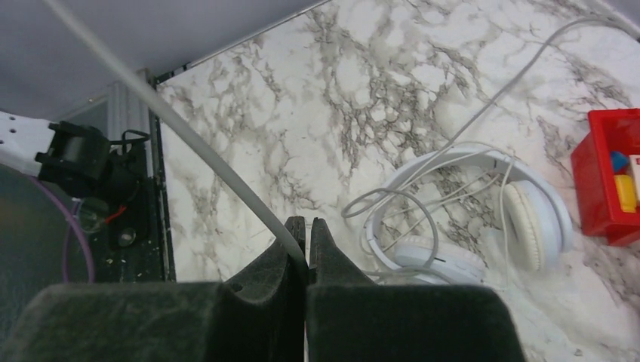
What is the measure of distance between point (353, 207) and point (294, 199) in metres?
0.086

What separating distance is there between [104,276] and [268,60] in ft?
1.469

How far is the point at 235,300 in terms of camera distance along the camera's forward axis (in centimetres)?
3.9

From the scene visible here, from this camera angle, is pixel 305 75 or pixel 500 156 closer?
pixel 500 156

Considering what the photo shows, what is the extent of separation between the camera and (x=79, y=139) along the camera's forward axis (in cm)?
43.7

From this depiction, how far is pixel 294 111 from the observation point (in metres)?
0.534

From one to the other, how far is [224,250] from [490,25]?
526 mm

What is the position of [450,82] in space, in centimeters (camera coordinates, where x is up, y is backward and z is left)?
(14.7, -47.8, -18.9)

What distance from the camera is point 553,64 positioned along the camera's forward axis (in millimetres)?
448

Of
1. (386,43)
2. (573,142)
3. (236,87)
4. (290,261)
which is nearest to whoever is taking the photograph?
(290,261)

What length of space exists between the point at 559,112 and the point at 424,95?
0.565 feet

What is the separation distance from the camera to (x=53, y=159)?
41.0 centimetres

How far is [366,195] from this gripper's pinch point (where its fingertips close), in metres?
0.289

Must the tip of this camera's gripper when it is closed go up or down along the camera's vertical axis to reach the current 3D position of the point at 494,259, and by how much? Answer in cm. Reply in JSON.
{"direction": "down", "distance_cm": 6.8}

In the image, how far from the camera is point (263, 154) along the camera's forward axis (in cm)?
51.4

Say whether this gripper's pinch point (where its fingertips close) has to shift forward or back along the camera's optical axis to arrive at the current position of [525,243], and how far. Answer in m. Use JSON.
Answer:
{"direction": "forward", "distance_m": 0.160}

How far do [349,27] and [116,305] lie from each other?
2.050 feet

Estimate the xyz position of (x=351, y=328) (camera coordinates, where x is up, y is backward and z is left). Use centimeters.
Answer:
(-1.4, -3.1, -0.3)

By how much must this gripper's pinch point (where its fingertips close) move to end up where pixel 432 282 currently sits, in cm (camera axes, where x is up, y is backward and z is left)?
(-7.4, -15.7, -10.9)

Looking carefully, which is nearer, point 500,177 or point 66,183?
point 500,177

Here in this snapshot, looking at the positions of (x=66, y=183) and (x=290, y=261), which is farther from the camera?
(x=66, y=183)

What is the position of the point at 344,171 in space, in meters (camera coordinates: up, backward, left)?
(0.016, -0.463, -0.032)

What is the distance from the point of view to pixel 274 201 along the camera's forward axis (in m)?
0.473

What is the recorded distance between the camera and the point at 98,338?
30 millimetres

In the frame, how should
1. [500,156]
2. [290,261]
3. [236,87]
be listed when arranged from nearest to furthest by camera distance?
[290,261] < [500,156] < [236,87]

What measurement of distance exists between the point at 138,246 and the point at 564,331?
55.7cm

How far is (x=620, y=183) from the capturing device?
346 mm
